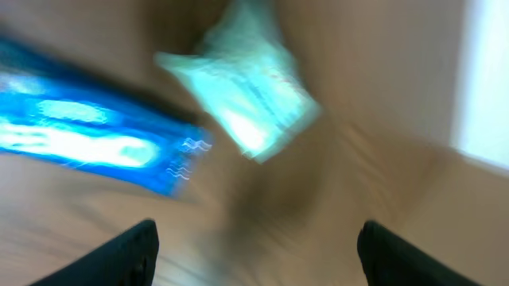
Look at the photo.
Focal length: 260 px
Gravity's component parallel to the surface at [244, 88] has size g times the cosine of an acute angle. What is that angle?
78°
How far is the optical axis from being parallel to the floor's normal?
43°
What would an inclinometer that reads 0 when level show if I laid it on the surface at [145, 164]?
6°
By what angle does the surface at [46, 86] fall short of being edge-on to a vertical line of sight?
65°
